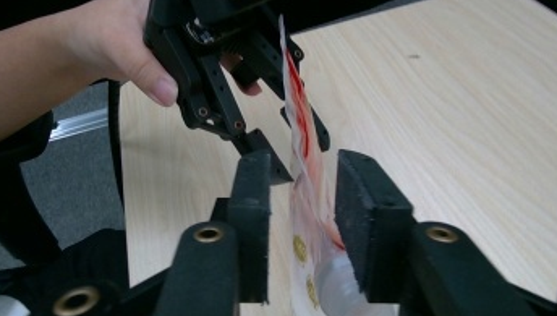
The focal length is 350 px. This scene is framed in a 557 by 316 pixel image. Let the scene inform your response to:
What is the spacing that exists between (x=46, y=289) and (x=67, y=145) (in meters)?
1.002

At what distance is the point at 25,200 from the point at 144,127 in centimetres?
17.3

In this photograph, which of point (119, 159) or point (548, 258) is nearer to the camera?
point (548, 258)

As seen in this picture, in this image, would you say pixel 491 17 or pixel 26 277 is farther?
pixel 491 17

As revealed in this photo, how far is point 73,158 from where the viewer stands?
1.183m

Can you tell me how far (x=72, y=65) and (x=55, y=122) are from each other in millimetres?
1195

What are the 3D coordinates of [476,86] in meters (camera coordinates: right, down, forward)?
(0.230, -0.083, 0.410)

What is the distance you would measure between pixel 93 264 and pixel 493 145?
0.449m

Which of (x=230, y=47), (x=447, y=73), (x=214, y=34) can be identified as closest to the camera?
(x=214, y=34)

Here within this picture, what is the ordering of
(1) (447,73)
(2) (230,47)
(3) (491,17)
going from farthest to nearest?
1. (3) (491,17)
2. (1) (447,73)
3. (2) (230,47)

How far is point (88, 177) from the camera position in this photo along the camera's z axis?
113.0cm

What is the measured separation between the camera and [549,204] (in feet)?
1.038

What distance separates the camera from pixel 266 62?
0.766 ft

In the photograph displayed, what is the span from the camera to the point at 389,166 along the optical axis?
1.162ft

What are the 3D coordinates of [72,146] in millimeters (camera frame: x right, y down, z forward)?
(-721, -40, 1212)

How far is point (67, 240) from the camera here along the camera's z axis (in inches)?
39.74

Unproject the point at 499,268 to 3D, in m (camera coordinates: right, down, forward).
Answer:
(0.180, 0.090, 0.287)

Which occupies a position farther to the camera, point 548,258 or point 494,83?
point 494,83

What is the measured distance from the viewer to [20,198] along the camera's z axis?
0.412 metres

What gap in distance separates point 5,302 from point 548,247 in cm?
50.5

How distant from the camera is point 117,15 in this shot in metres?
0.208

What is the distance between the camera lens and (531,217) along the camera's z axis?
311mm

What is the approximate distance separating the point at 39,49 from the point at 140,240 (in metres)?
0.179
